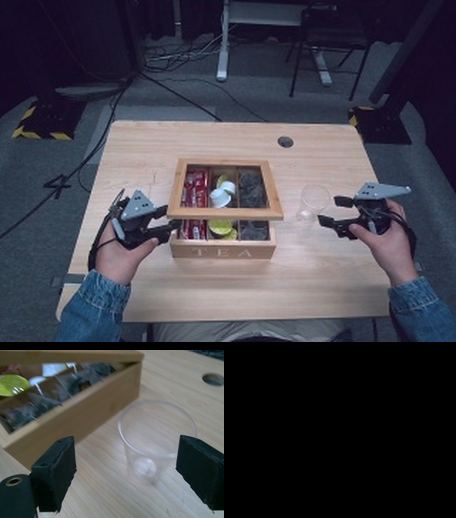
**depth of the yellow-green pod at pixel <8, 383>
(Unit: millimetres) Leave out the unit.**
235

**At what distance from the camera does point <192, 393> appear? (Unit: millimetres) Leave out the unit.**
305

**If you measured straight from point <61, 432> to the yellow-green pod at pixel <8, 383> with a ruler, what would you get? (Unit: millimetres) Leave out the unit.**
123

**the depth at point <66, 500>? (Unit: millimetres) Leave out the unit.**
195

**Estimate the distance from the camera to point <169, 432>. (Unit: millimetres) Leave out the unit.**
248

